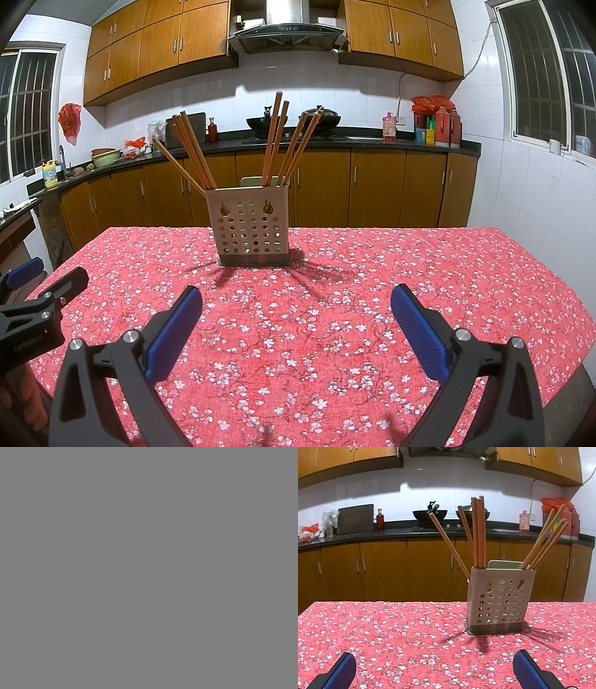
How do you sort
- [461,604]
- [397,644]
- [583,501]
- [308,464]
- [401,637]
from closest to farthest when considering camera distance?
[397,644] → [401,637] → [461,604] → [308,464] → [583,501]

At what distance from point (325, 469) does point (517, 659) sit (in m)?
2.03

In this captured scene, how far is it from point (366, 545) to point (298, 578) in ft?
2.57

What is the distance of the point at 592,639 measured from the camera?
0.33 metres

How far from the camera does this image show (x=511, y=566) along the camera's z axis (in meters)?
0.40

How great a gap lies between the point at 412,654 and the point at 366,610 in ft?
0.71

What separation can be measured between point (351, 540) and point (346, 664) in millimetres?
1496

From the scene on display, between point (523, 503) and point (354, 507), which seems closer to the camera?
point (354, 507)

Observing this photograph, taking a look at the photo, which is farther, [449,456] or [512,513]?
[512,513]

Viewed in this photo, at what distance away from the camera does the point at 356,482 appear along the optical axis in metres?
1.77

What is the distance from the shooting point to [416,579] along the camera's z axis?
1.51 m

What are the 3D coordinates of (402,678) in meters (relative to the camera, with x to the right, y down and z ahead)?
(-0.066, 0.165, 0.244)

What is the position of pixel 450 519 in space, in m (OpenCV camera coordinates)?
(0.041, -0.520, 1.978)

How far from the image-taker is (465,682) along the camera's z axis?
0.801 ft

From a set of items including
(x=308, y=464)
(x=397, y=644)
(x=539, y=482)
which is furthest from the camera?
(x=539, y=482)

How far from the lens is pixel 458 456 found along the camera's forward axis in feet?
5.98

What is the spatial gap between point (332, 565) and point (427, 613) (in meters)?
1.30

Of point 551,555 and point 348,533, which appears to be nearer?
point 551,555

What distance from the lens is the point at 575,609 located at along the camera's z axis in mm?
499

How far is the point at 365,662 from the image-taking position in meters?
0.27

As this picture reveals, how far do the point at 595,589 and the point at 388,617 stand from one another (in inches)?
82.92

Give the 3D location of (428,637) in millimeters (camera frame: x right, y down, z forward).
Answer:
(-36, 138, 358)

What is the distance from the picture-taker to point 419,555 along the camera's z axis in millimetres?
1466
